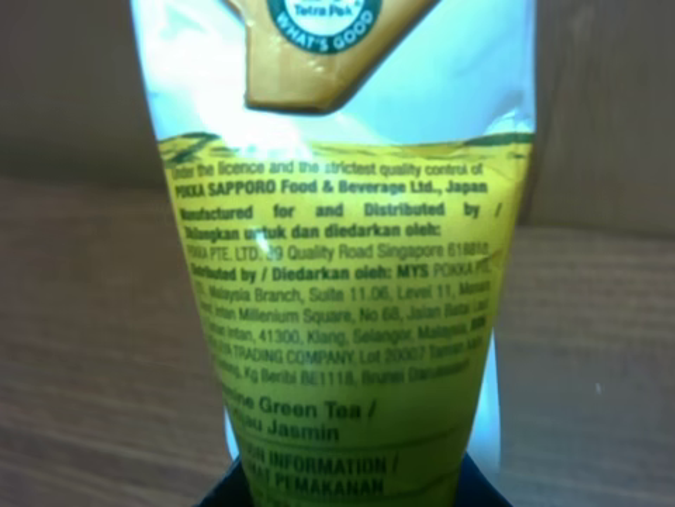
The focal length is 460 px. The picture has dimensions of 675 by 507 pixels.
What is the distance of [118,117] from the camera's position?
292 millimetres

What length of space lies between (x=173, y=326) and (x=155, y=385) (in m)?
0.034

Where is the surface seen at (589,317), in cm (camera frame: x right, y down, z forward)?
(12.4, 3.1, 21.9)

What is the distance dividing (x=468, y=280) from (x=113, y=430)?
0.716 ft

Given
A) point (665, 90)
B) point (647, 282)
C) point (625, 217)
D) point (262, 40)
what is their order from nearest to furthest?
point (262, 40) < point (665, 90) < point (647, 282) < point (625, 217)

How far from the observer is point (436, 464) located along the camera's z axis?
0.063 m

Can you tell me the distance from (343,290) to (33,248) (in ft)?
1.066

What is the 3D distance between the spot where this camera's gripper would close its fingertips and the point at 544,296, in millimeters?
171

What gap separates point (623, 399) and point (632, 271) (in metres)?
0.072

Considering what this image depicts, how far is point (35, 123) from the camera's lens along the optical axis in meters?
0.316

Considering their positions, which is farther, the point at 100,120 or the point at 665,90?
the point at 100,120

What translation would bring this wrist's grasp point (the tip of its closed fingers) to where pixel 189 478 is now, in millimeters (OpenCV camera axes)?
(-68, 64, 106)

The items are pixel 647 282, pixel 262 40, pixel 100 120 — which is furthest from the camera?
pixel 100 120

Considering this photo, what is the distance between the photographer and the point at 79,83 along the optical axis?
27.9 cm

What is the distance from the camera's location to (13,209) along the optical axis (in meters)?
0.339

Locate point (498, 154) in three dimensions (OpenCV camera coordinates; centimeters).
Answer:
(2.2, -1.3, 6.0)

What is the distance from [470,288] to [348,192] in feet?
0.069

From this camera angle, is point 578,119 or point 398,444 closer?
point 398,444

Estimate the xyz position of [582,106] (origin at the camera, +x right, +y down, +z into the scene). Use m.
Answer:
(0.117, -0.070, 0.212)

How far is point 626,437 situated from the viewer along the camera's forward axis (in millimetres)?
184

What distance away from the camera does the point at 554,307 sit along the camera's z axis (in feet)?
0.739

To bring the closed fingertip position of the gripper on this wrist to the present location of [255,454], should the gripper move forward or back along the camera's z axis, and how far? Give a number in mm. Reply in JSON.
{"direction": "back", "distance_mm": 34}

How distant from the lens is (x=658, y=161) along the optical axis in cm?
22.5

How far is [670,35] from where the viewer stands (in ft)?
0.591

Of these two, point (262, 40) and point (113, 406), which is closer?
point (262, 40)

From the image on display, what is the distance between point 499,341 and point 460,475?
0.558 ft

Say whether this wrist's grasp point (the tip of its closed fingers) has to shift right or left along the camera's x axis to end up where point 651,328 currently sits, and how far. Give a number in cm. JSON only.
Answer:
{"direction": "right", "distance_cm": 14.7}
